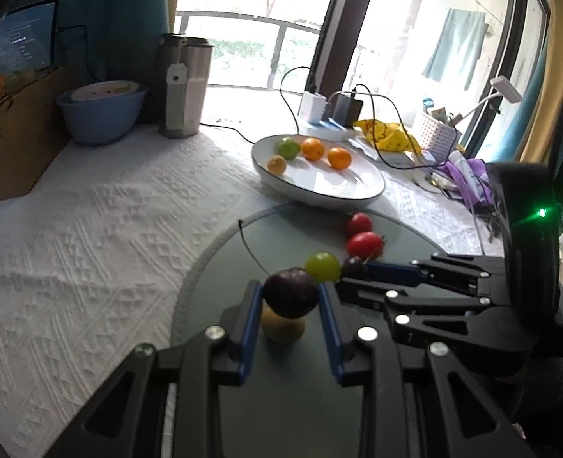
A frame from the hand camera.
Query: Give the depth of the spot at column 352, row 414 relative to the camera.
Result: Depth: 11.5 centimetres.
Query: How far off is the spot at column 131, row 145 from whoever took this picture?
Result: Depth: 29.5 centimetres.
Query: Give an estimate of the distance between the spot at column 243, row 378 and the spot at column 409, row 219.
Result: My estimate is 30.8 centimetres.
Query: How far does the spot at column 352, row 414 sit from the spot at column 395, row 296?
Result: I get 8.4 centimetres.
